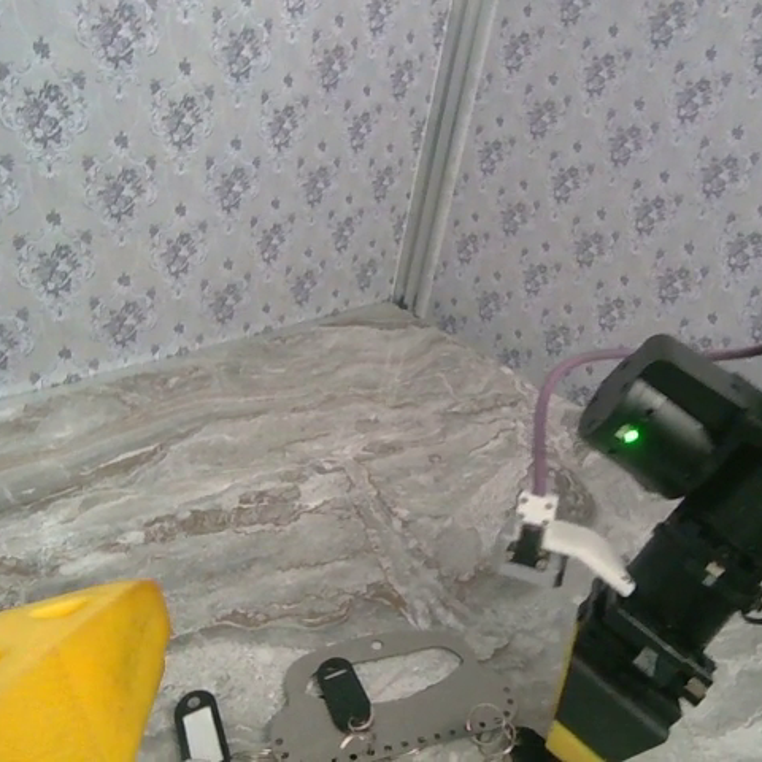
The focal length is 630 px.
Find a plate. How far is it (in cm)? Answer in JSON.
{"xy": [405, 715], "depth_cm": 37.1}
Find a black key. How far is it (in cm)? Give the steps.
Position in the image: (338, 691)
Edge pixels: (327, 659), (360, 731)
Apparent size = √((360 − 327)² + (731 − 659)²) = 79 px
Real size ≈ 4.7 cm
Distance = focal length × real size / apparent size = 630 × 4.7 / 79 = 37.5 cm
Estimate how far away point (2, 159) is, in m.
0.48
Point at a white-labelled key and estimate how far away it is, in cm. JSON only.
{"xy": [199, 727], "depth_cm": 33.7}
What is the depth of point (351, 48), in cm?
69.2
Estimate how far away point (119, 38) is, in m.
0.50
